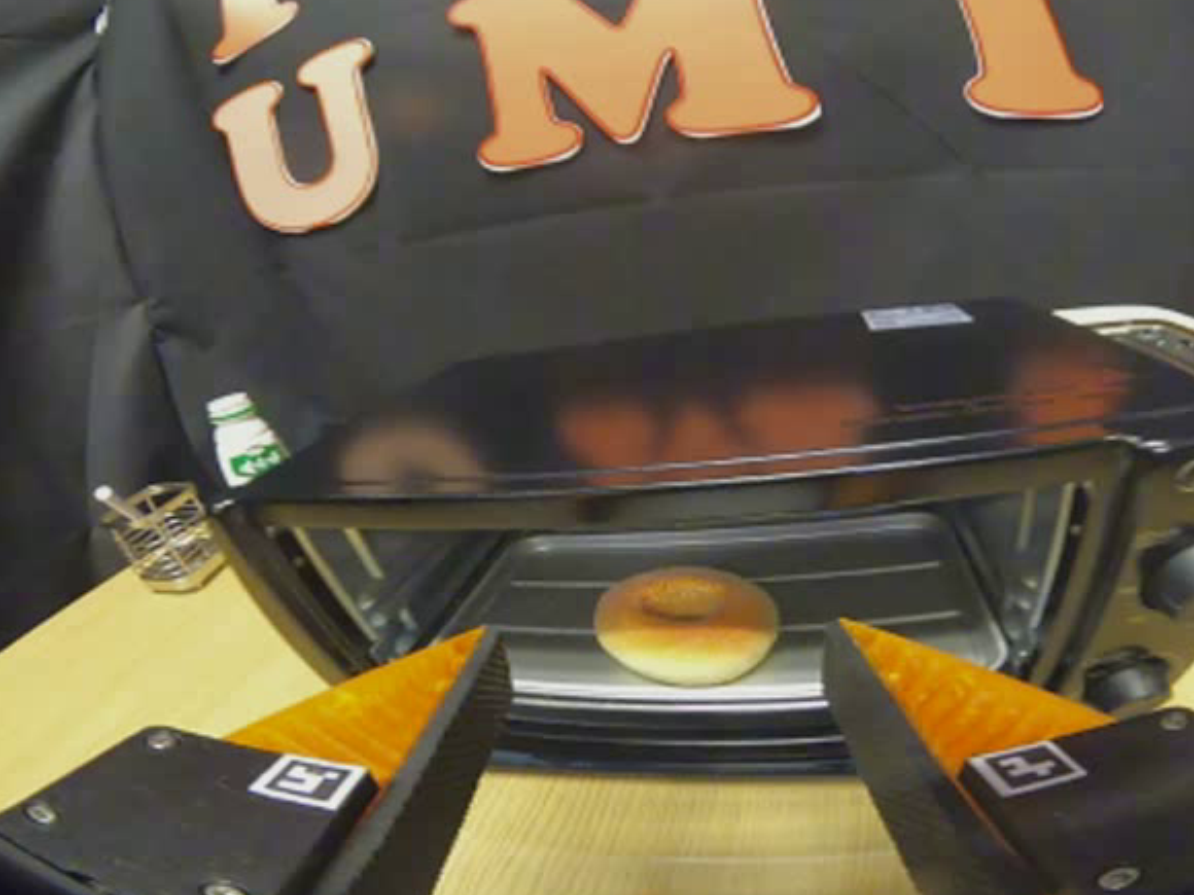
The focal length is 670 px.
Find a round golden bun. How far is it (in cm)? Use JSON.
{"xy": [684, 618], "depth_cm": 26.5}
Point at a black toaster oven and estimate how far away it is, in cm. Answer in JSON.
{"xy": [985, 474], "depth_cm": 15.5}
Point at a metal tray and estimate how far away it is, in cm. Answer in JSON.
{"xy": [875, 570], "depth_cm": 28.9}
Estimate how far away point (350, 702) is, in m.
0.103
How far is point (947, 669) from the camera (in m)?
0.113
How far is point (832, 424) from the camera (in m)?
0.197
